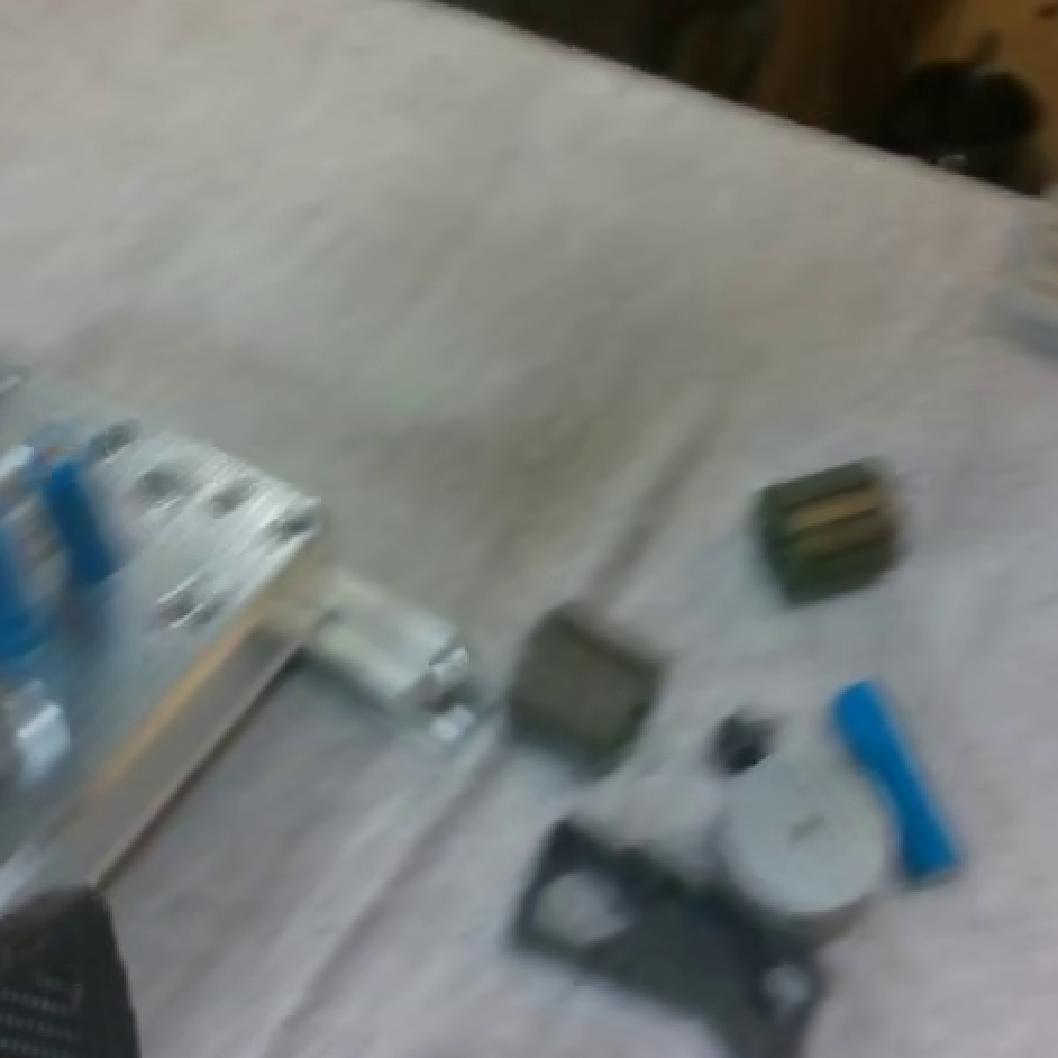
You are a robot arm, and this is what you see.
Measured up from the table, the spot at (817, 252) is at 0.0 cm.
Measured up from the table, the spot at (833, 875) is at 2.8 cm.
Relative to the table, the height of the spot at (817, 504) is 3.0 cm.
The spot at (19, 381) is 5.2 cm above the table.
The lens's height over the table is 37.8 cm.
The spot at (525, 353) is 0.0 cm above the table.
